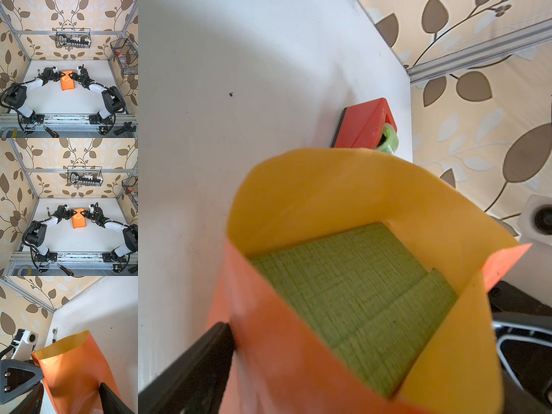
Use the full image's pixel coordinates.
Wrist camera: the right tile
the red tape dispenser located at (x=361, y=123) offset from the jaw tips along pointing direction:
258 mm.
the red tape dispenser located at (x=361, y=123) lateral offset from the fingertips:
37 mm to the right.
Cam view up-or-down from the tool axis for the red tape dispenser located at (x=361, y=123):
Up.
